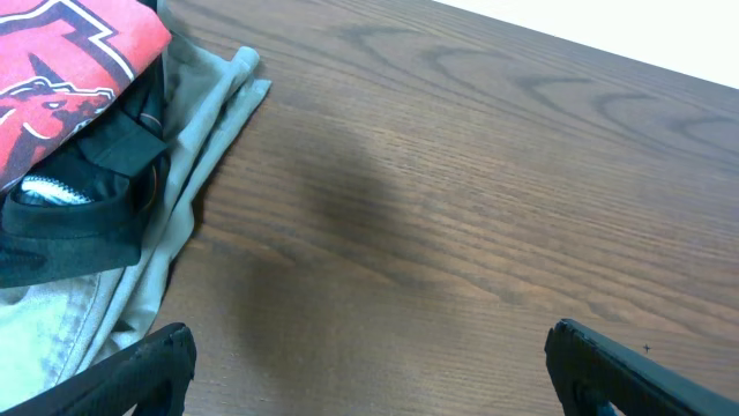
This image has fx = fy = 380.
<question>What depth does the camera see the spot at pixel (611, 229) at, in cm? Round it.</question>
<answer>35</answer>
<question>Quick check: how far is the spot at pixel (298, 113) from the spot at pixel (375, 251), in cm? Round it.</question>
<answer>14</answer>
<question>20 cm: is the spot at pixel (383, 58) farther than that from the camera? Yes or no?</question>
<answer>Yes</answer>
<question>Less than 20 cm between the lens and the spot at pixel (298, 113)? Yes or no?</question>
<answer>No</answer>
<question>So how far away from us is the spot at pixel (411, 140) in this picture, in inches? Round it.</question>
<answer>13</answer>
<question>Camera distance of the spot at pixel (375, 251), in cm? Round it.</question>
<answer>29</answer>
